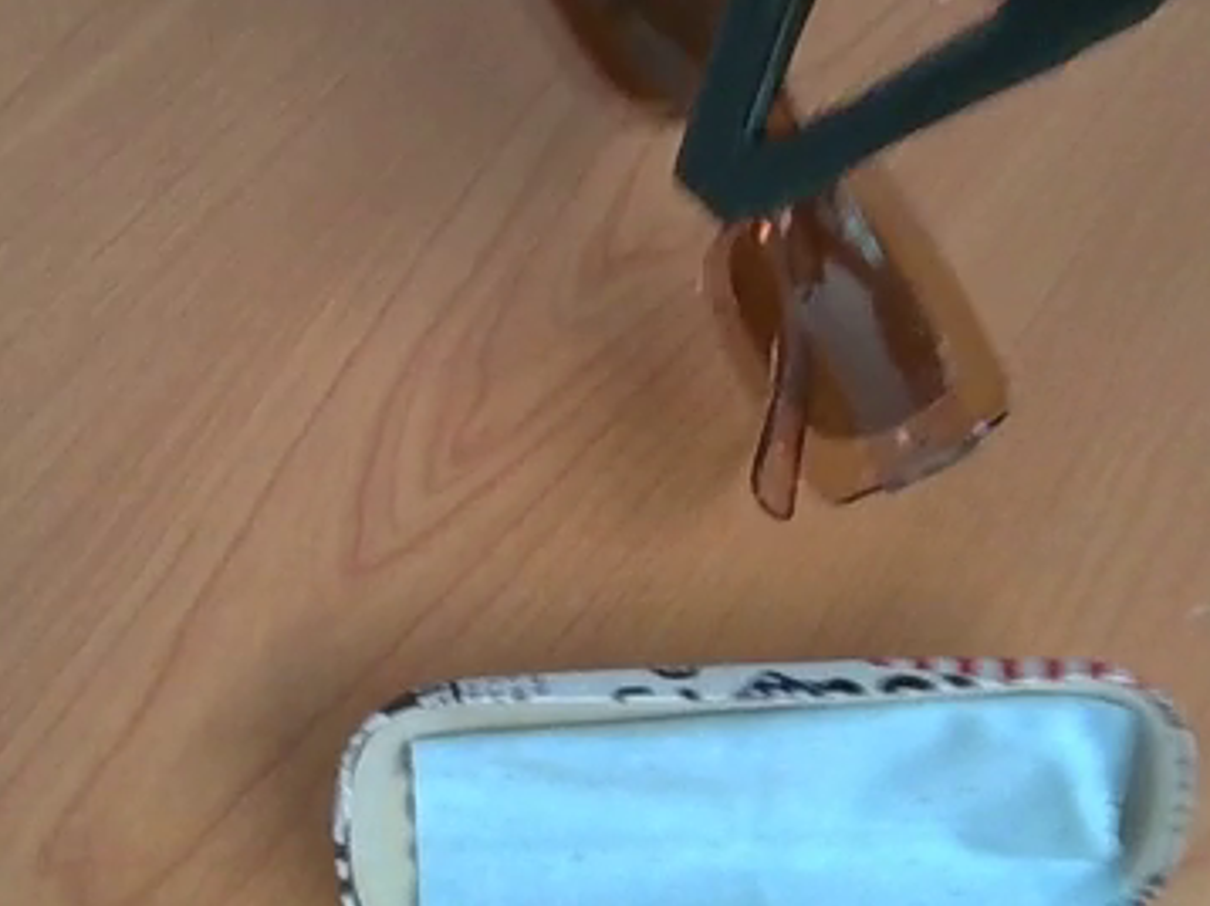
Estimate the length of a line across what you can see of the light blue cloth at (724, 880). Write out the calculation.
Physical span: about 13.1 cm
Opposite edges: (421, 899), (1116, 856)
Span in the image = sqrt((1116 - 421)^2 + (899 - 856)^2) = 696 px
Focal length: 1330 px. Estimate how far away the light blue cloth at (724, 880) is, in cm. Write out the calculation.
Distance = focal length * physical span / span in the image = 1330 * 13.1 / 696 = 25.0 cm
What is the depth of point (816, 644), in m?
0.291
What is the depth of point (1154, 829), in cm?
24.5
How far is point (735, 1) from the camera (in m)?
0.214
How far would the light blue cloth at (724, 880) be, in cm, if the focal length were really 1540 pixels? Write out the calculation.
Distance = focal length * physical span / span in the image = 1540 * 13.1 / 696 = 29.0 cm
